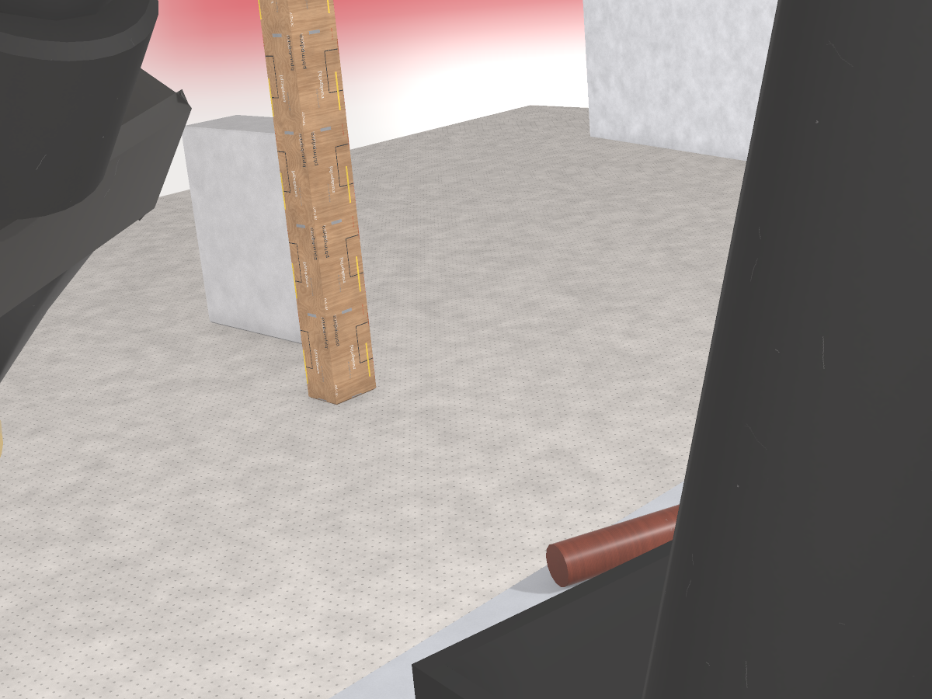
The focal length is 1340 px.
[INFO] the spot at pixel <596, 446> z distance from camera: 2.49 meters
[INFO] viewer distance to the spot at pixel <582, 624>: 0.50 meters
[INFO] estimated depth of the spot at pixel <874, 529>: 0.17 meters
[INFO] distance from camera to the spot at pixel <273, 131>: 3.10 meters
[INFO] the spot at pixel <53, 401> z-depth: 2.98 meters
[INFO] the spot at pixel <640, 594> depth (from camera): 0.52 meters
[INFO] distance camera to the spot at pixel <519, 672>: 0.48 meters
